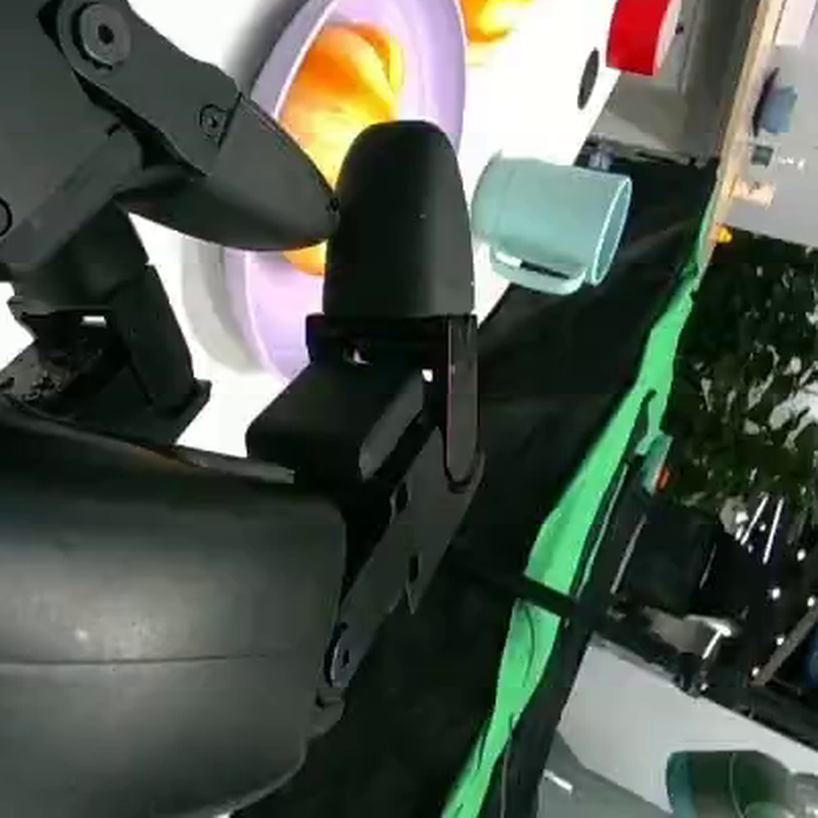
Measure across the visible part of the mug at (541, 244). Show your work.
Real size ≈ 8.6 cm
Edges: (533, 288), (558, 166)
Size in the image = √((558 - 533)² + (288 - 166)²) = 125 px
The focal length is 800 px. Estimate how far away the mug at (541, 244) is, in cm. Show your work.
Depth = focal length · real size / size in the image = 800 · 8.6 / 125 = 55.0 cm
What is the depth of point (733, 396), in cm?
363.7
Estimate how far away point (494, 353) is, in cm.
100.5
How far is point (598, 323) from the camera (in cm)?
102.0
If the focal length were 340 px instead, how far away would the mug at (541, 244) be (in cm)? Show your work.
Depth = focal length · real size / size in the image = 340 · 8.6 / 125 = 23.4 cm
